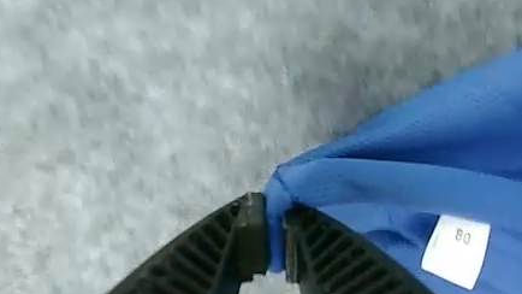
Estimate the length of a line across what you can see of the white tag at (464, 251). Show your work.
True size ≈ 1.7 cm
Endpoints: (430, 240), (484, 258)
Size in pixels = √((484 − 430)² + (258 − 240)²) = 57 px
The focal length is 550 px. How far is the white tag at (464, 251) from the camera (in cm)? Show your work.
Distance = focal length × true size / size in pixels = 550 × 1.7 / 57 = 16.4 cm
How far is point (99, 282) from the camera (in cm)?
18.5
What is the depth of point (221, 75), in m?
0.15
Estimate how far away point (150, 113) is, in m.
0.15
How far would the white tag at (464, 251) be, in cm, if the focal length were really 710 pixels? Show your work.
Distance = focal length × true size / size in pixels = 710 × 1.7 / 57 = 21.2 cm
